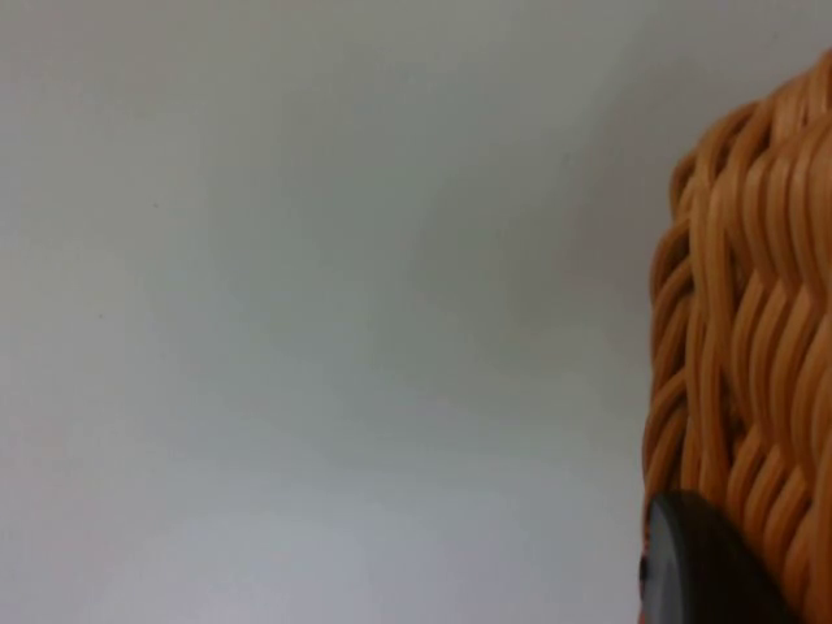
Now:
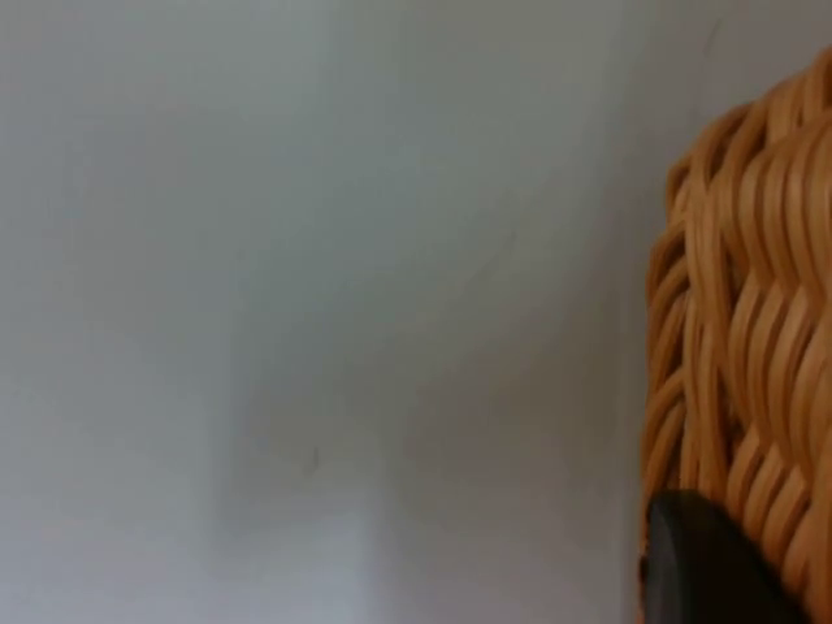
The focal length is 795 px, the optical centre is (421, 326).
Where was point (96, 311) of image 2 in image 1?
[490, 78]
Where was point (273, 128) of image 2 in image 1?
[570, 30]
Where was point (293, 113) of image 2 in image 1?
[579, 27]
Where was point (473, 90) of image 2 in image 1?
[651, 44]
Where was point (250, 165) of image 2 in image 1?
[558, 42]
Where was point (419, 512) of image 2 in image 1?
[584, 226]
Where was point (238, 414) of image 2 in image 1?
[527, 145]
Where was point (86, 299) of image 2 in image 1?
[488, 72]
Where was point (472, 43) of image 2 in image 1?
[655, 24]
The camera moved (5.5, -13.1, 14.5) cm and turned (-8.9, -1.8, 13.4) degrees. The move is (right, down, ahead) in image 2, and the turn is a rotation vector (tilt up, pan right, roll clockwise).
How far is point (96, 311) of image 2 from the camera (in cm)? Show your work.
Same point in image 1: (490, 78)
Lens distortion: small
With the camera's turn undone = (490, 78) rotated by (8.9, 1.8, -13.4) degrees = (442, -78)
Shift in y = -78 − 311 = -389 px
Pixels from centre = -78 − 326 = -404 px
Depth = (focal length × move down − pixels from centre × move ahead) ÷ shift = (795 × (-13.1) − (-404) × 14.5) ÷ (-389) = (-10414.5 − (-5858)) ÷ (-389) = -4556.5 ÷ (-389) = 11.7 cm
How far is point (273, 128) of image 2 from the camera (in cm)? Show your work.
Same point in image 1: (570, 30)
Lens distortion: small
With the camera's turn undone = (570, 30) rotated by (8.9, 1.8, -13.4) degrees = (514, -154)
Shift in y = -154 − 128 = -282 px
Pixels from centre = -154 − 326 = -480 px
Depth = (focal length × move down − pixels from centre × move ahead) ÷ shift = (795 × (-13.1) − (-480) × 14.5) ÷ (-282) = (-10414.5 − (-6960)) ÷ (-282) = -3454.5 ÷ (-282) = 12.2 cm
